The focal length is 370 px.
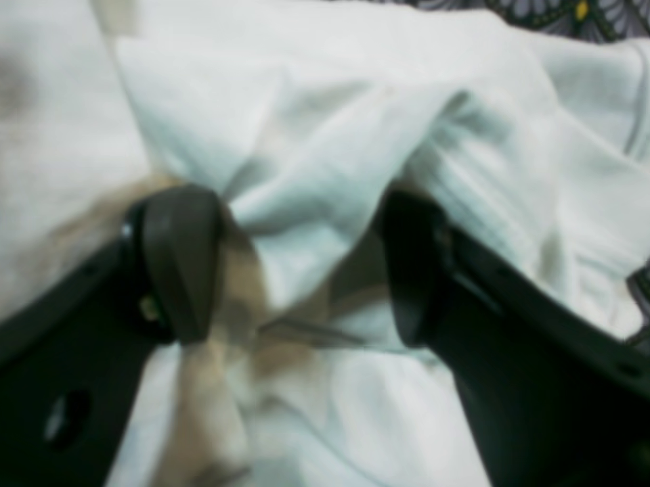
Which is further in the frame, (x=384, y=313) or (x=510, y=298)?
(x=384, y=313)

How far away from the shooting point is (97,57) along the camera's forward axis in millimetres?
97

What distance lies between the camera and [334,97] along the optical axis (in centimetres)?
9.3

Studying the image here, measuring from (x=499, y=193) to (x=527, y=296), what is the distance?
0.114 feet

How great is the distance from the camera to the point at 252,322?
0.320 feet

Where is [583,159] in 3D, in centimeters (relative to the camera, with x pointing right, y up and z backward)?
(7.2, 2.4, -10.8)

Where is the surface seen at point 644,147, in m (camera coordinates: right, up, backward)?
(0.090, 0.027, -0.110)

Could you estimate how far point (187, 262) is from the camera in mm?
82

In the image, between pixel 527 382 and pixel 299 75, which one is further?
pixel 299 75

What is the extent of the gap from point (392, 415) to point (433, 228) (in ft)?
0.18

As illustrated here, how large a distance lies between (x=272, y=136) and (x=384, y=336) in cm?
6.2

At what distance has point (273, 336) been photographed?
0.10 metres

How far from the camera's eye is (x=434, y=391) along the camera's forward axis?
0.357 ft

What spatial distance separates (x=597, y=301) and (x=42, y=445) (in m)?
0.14

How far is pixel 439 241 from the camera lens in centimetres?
8.4

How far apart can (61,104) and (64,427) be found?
78mm

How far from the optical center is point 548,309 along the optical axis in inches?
2.66

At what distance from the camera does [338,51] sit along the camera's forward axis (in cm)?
10.0

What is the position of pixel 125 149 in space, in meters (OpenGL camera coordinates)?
(-0.052, 0.024, -0.093)

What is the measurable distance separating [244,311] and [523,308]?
0.06 meters

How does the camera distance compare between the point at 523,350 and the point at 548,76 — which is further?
the point at 548,76
